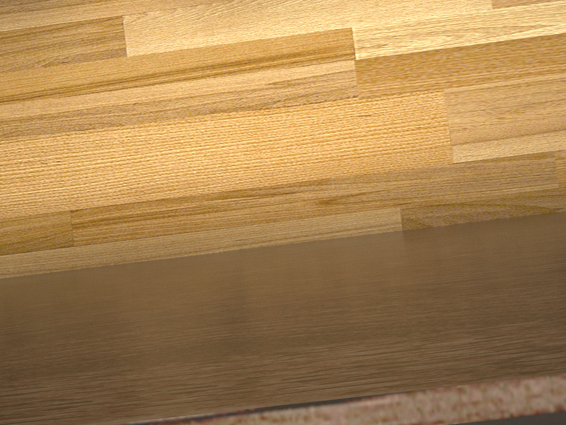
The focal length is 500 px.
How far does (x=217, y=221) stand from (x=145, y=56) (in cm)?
45

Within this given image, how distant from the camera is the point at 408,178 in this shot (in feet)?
4.07

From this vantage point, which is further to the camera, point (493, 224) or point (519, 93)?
point (519, 93)

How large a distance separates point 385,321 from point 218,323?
0.16 metres

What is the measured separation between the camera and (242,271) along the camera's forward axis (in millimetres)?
846

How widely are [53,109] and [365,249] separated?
0.87 m

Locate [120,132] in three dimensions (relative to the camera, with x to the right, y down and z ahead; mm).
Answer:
(-411, -202, 1261)

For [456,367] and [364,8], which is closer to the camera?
[456,367]

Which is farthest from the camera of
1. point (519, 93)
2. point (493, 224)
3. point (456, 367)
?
point (519, 93)

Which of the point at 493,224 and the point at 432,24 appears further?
the point at 432,24

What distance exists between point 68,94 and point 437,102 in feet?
3.05

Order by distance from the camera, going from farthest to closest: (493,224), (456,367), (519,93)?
(519,93) > (493,224) > (456,367)

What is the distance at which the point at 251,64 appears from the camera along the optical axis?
1.25 metres

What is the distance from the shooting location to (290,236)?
4.12ft

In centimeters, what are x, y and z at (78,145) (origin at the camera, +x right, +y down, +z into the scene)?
(-52, -17, 127)

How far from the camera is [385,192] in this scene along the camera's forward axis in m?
1.24

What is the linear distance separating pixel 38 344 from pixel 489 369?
407 millimetres

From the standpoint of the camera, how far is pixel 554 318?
1.21 feet

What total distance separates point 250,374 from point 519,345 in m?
0.17

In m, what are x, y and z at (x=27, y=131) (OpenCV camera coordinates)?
(-0.65, -0.21, 1.27)

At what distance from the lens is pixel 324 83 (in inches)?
48.9

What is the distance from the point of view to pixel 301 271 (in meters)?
0.76

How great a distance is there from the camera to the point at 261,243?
1.26 m
